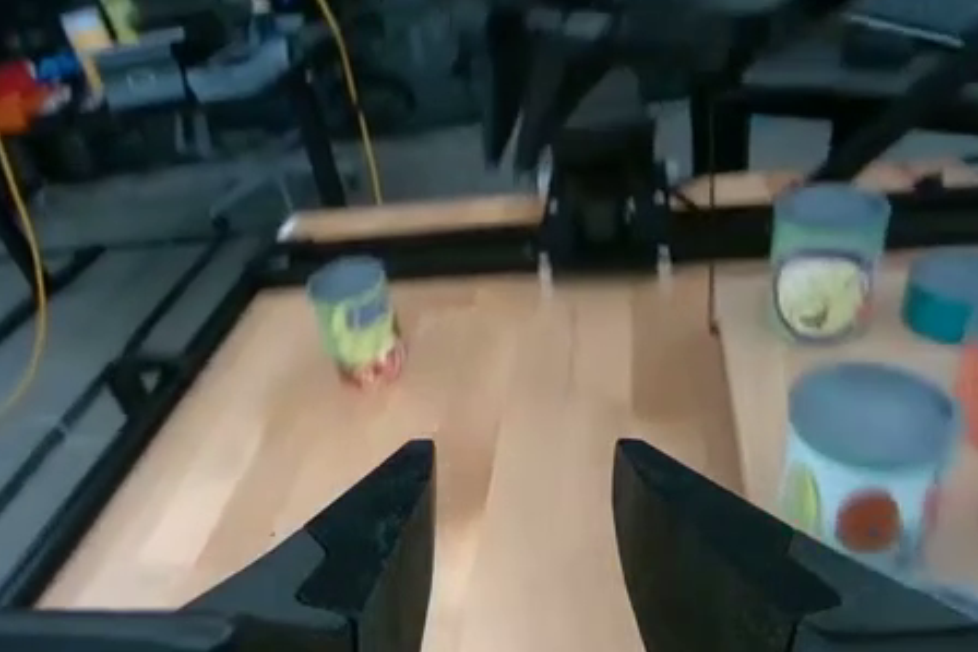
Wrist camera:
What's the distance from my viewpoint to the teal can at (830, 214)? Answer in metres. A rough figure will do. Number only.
0.42
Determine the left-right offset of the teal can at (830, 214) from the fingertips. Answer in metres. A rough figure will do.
right: 0.22
